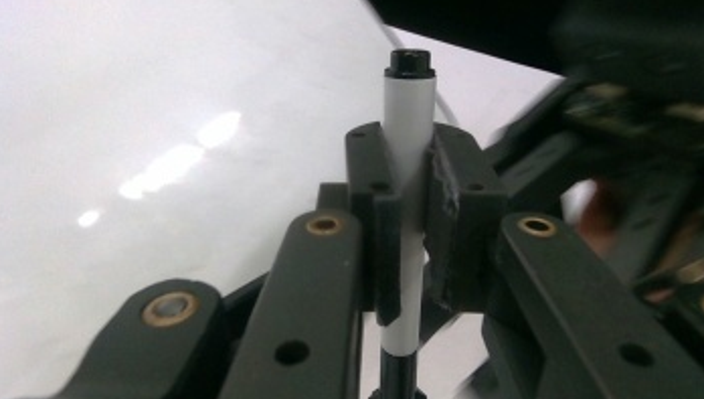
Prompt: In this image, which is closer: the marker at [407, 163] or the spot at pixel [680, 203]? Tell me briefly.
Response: The marker at [407, 163] sits closer.

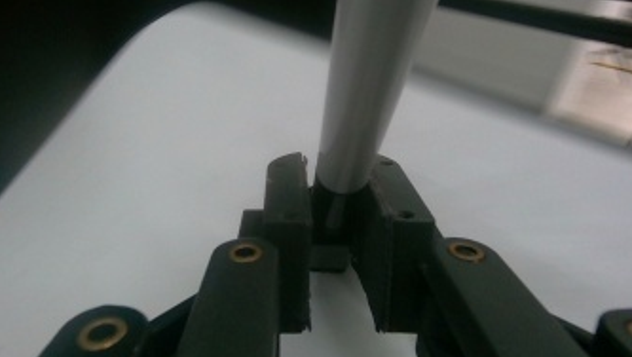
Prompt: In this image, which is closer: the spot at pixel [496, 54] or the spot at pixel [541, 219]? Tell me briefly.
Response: The spot at pixel [541, 219] sits closer.

